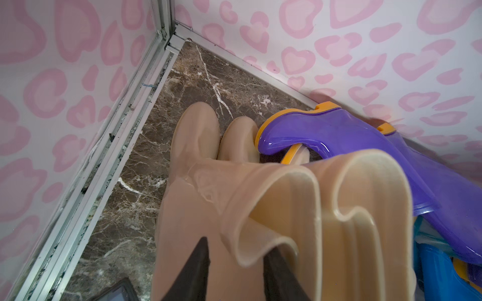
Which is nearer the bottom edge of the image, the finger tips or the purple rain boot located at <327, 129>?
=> The finger tips.
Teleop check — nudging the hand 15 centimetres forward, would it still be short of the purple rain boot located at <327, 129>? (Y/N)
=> Y.
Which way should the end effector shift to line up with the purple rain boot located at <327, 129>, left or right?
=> Right.
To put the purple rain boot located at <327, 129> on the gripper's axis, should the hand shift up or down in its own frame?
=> Down.
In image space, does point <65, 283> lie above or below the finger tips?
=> Below.
